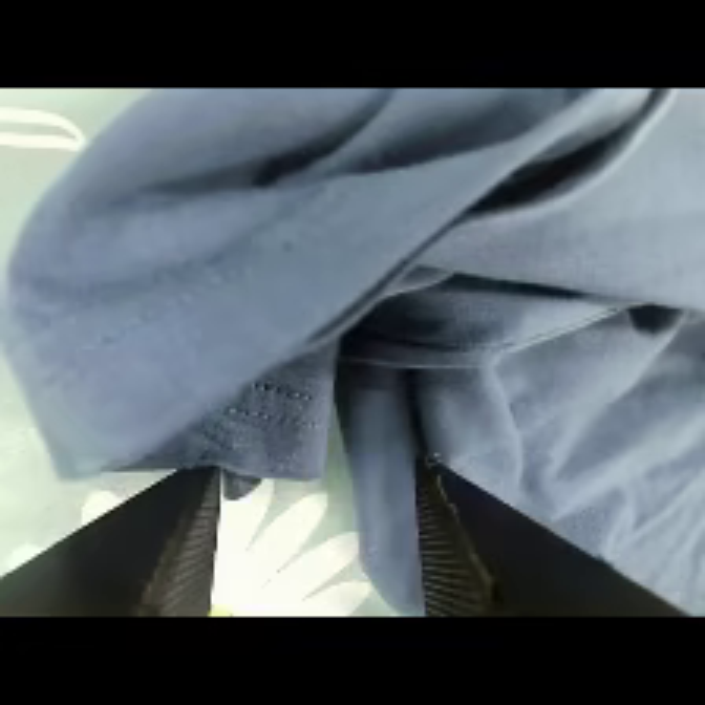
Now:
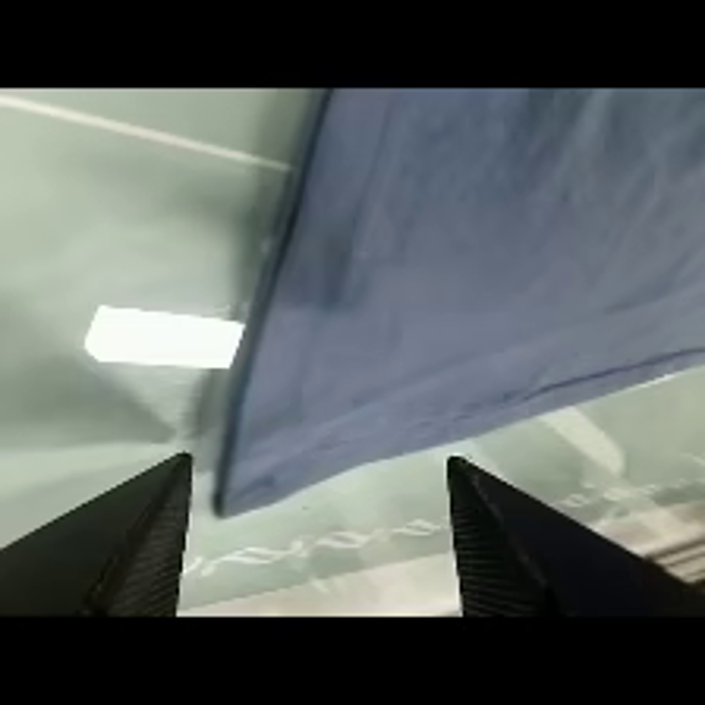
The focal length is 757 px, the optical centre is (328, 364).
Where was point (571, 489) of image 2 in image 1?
out of view
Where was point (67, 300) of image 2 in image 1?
out of view
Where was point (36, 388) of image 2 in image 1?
out of view
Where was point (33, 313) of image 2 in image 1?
out of view
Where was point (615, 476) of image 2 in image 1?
out of view
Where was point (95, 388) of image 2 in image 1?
out of view
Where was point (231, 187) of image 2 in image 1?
out of view
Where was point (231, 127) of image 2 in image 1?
out of view
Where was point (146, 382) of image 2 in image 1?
out of view
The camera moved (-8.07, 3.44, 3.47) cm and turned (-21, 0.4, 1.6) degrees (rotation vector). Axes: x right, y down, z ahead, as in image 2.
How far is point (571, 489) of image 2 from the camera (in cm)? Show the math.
In image 1: out of view, so can't triangulate
Depth ≈ 32.5 cm
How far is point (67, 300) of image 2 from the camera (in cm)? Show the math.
In image 1: out of view, so can't triangulate
Depth ≈ 13.8 cm
